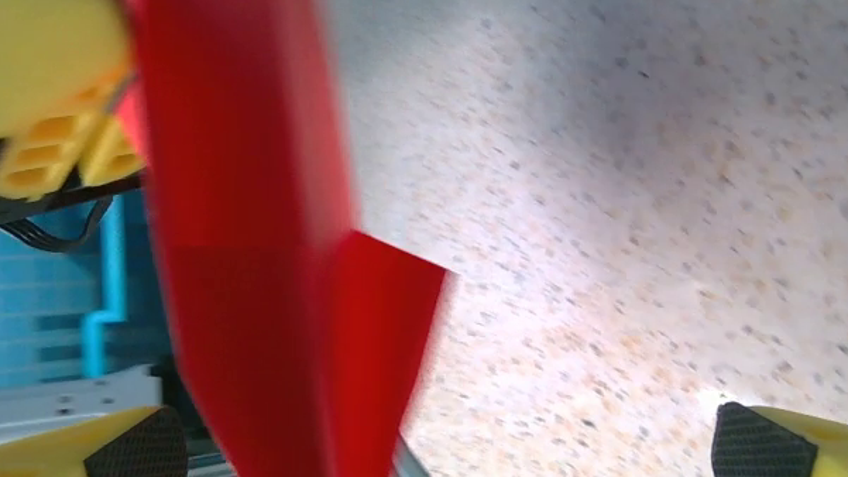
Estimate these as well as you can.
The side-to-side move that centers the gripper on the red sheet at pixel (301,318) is 27 mm to the left.
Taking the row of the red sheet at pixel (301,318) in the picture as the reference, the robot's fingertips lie below it.
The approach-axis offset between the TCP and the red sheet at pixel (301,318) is 16 mm.
